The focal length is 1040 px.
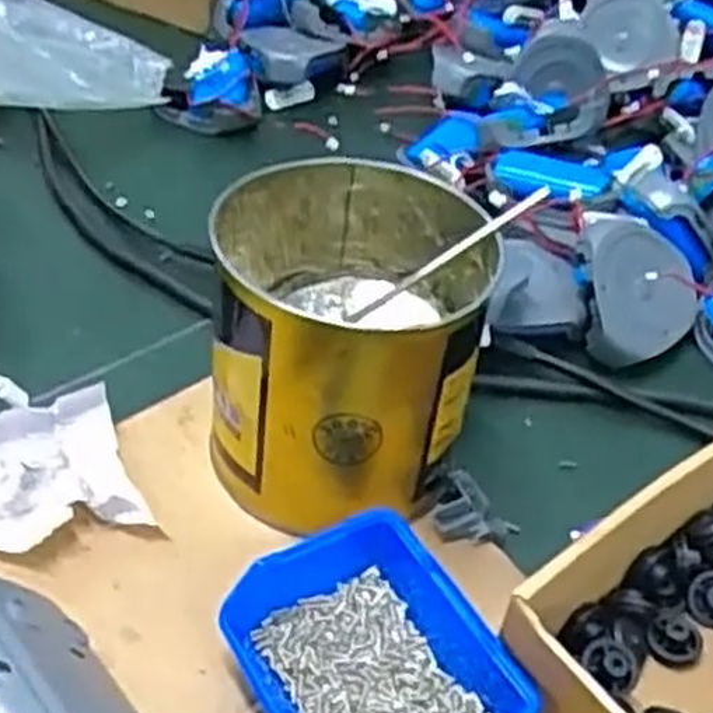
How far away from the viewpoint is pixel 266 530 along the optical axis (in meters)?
0.467

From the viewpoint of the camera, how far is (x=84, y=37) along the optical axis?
2.325 ft

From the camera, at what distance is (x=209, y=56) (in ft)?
2.250

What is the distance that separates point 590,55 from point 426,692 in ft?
1.565

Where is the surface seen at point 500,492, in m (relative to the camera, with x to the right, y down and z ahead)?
(0.071, 0.068, 0.508)

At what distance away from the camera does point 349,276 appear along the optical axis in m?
0.503

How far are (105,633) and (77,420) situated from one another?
0.388 feet

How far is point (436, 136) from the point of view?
0.672 m

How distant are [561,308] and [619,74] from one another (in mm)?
232

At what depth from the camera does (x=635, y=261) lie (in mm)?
568

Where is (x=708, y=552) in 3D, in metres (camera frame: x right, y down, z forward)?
(0.153, 0.086, 0.447)

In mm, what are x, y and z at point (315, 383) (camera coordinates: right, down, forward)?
(-16, 12, 417)

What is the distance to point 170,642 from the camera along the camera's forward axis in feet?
1.368

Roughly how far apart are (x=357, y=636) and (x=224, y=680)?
5.6cm

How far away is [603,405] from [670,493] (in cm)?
12.1

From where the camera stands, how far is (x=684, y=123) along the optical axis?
0.692 m

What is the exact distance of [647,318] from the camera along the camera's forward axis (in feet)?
1.849
